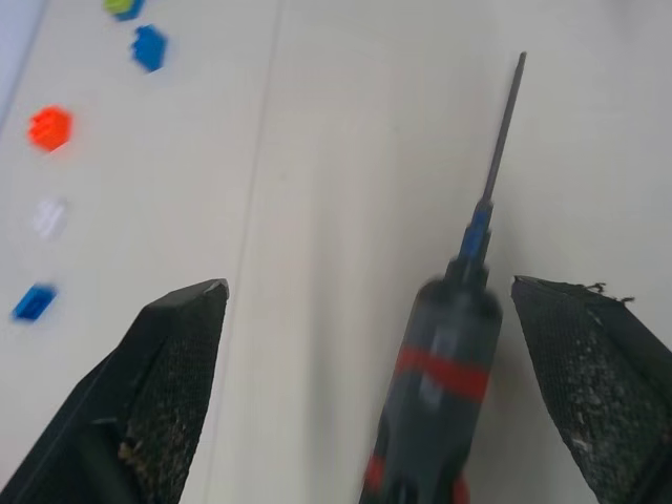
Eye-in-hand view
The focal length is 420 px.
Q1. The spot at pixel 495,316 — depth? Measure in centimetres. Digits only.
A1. 13.4

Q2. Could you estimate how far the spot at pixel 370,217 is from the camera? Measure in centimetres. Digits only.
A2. 20.9

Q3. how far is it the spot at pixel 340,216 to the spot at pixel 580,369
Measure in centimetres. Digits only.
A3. 15.6

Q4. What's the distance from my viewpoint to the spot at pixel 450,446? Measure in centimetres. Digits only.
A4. 12.4

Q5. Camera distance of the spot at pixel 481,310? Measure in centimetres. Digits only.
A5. 13.2

